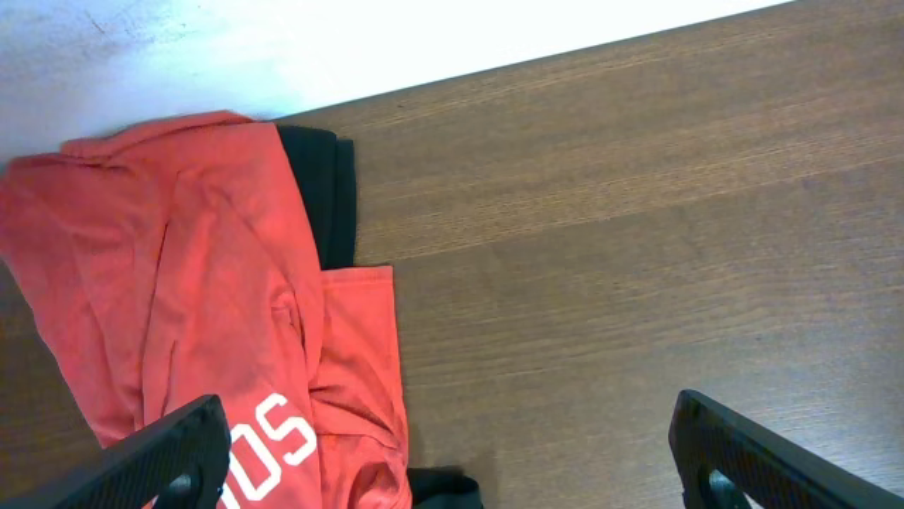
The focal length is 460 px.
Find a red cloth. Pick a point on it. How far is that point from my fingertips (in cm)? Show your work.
Where the fingertips would meet: pixel (448, 418), depth ~ 9.5 cm
Red cloth: pixel (158, 252), depth ~ 37.0 cm
Ahead = object depth - fingertip depth = 37.0 - 9.5 = 27.5 cm
Right of the fingertips ~ -23.8 cm
Down from the fingertips ~ -3.6 cm
Straight-line distance = sqrt(ahead**2 + right**2 + down**2) = sqrt(27.5**2 + (-23.8)**2 + (-3.6)**2) = 36.5 cm
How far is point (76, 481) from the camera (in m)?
0.061
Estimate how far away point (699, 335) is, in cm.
33.7
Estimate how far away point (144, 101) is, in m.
0.355
